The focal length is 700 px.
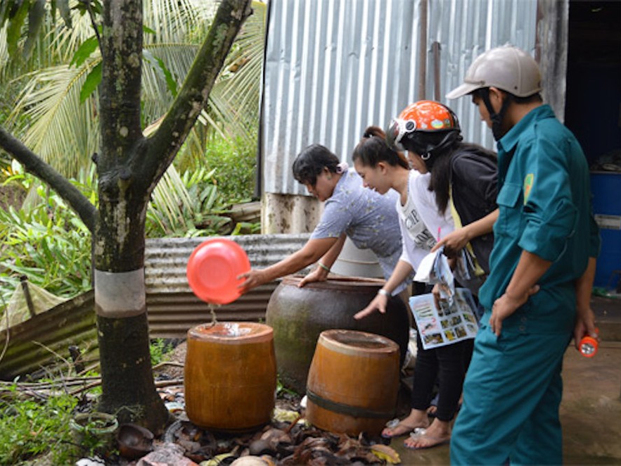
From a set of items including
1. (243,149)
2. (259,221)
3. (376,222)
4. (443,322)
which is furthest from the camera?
(243,149)

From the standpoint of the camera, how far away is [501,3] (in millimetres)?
6751

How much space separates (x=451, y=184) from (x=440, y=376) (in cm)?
119

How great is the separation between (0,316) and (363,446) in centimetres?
454

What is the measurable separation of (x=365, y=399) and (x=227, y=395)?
0.84 meters

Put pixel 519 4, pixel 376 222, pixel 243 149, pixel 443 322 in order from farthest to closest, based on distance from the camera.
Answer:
1. pixel 243 149
2. pixel 519 4
3. pixel 376 222
4. pixel 443 322

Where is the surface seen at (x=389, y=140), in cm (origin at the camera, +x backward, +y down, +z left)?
(-416, -55, -47)

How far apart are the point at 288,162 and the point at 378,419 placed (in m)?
3.51

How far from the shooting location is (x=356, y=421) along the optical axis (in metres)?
4.28

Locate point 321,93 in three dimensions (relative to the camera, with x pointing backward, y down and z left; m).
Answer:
(-7.10, -1.42, -0.11)

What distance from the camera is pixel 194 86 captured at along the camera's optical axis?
13.4 feet

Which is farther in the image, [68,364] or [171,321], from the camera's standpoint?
[171,321]

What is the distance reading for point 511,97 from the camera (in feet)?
9.97

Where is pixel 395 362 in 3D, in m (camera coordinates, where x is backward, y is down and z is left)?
(-4.30, 0.79, -0.52)

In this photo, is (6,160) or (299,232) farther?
(6,160)

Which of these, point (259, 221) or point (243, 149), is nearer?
point (259, 221)

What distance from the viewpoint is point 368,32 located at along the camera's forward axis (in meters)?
6.96

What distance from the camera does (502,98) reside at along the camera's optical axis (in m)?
3.05

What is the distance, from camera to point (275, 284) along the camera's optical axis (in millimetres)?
6711

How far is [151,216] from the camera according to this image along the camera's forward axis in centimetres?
917

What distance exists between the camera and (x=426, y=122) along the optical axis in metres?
3.98

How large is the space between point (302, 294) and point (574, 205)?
2.61 m

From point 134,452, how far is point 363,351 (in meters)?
1.43
